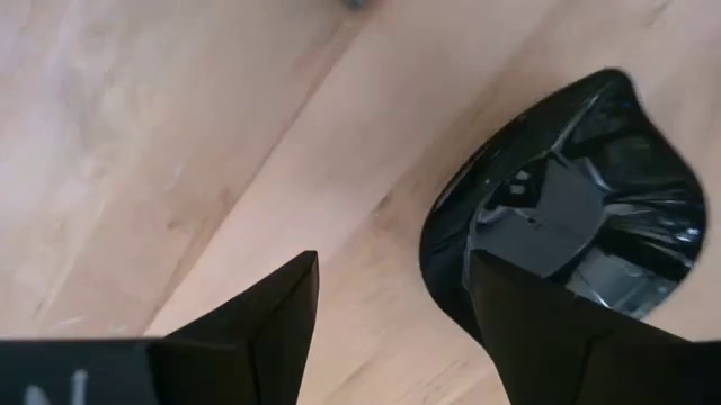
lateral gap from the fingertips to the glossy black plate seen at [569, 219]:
6 cm right.
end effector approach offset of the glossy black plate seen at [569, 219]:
3 cm.
